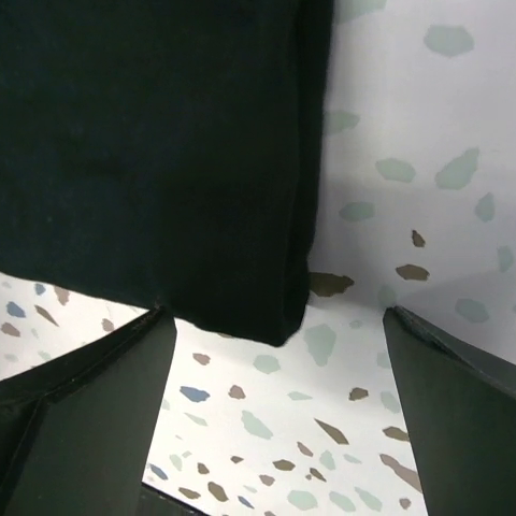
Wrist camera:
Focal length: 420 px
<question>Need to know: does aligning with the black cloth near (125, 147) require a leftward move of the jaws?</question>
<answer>yes</answer>
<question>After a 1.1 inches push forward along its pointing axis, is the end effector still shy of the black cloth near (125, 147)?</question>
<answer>yes</answer>
